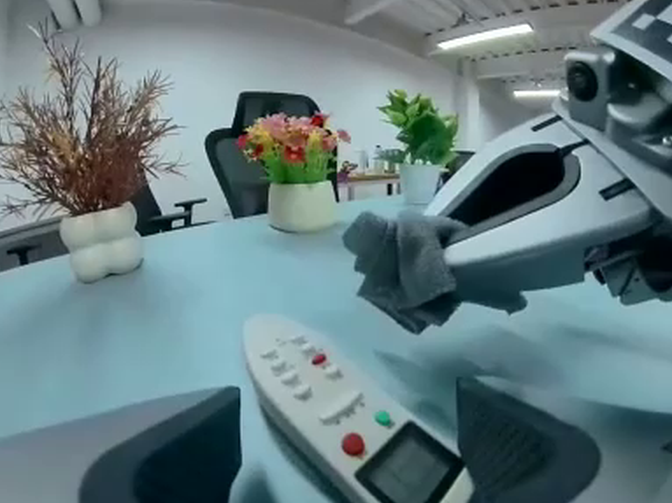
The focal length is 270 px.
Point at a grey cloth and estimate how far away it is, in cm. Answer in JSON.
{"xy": [399, 256], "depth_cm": 12.3}
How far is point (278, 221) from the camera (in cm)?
43.4
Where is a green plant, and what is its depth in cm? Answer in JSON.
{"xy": [427, 134], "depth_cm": 61.2}
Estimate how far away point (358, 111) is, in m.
3.25
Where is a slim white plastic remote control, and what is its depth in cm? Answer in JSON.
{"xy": [360, 417], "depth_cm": 9.1}
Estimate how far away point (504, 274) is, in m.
0.10
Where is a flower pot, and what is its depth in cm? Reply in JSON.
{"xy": [299, 205], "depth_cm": 41.5}
